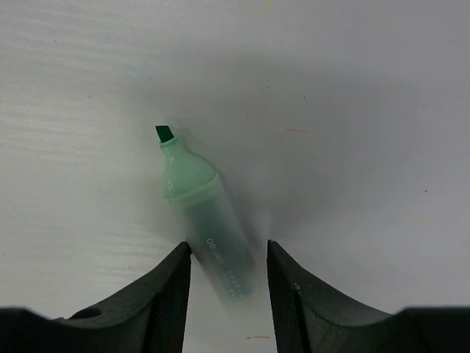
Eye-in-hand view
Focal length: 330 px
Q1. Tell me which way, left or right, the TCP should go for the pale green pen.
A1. left

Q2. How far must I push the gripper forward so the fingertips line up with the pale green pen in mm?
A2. around 8mm

